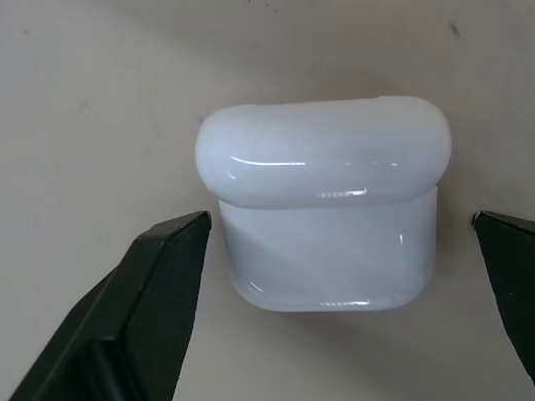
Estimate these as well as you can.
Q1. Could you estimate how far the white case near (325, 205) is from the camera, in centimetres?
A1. Approximately 8.2 centimetres.

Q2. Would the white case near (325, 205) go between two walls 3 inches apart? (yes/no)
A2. Yes.

